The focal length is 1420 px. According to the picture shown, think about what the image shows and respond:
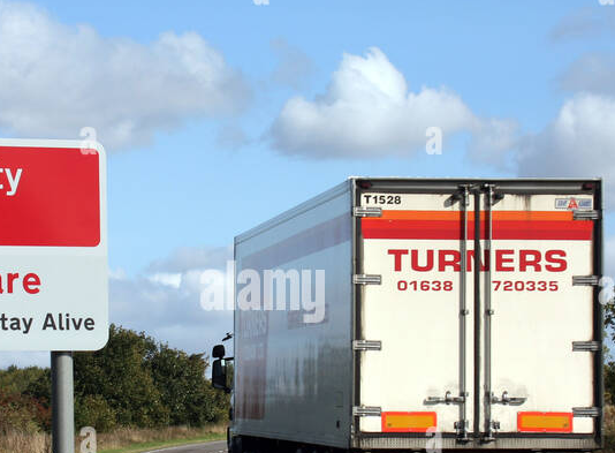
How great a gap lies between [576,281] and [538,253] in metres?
0.55

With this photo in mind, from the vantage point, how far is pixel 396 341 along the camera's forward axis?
16.1 meters

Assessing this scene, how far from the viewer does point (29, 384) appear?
74574 mm

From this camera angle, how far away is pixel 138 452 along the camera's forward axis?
5999 centimetres

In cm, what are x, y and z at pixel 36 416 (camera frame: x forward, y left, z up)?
(4542, 877, -613)

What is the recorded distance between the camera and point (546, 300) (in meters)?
16.4

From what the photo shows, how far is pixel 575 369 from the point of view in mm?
16385

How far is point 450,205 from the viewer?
16.3 meters

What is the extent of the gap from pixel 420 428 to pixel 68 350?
7.53 metres

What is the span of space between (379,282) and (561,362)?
2.30 meters

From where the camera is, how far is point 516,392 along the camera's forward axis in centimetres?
1626

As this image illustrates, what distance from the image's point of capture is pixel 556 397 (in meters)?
16.4

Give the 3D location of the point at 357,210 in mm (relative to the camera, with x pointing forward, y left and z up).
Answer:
(16128, -563, 177)

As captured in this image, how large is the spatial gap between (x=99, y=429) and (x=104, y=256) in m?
61.6

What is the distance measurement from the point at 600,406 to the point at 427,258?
8.64 feet

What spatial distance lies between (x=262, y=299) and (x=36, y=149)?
38.9 ft

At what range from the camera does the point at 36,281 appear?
9.29 m

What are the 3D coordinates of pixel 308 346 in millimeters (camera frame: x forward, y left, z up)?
(17977, -8, -1517)
